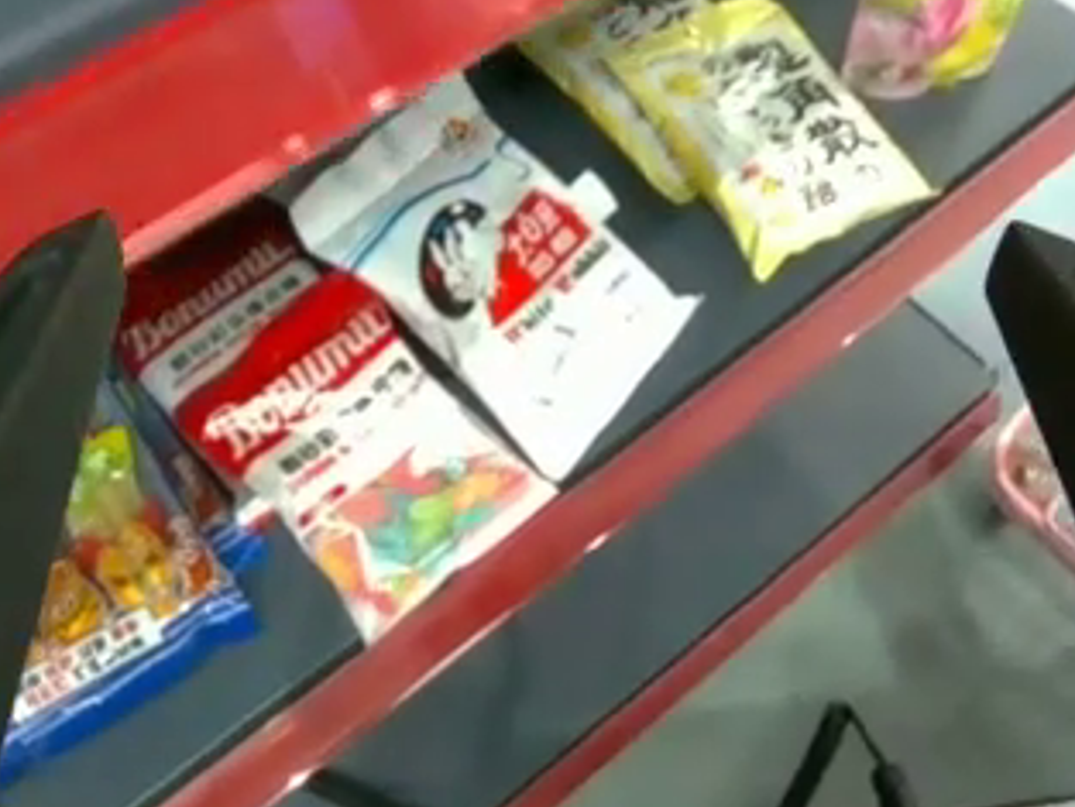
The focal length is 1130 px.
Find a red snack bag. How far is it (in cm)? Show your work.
Pixel: (348, 441)
Edges: (256, 333), (460, 565)
Size in the image = sqrt((460 - 256)^2 + (565 - 333)^2) = 309 px
Physical size ≈ 16.8 cm
Depth = focal length * physical size / size in the image = 1130 * 16.8 / 309 = 61.4 cm
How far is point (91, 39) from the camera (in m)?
0.221
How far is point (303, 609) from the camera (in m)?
0.578
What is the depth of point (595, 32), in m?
0.754
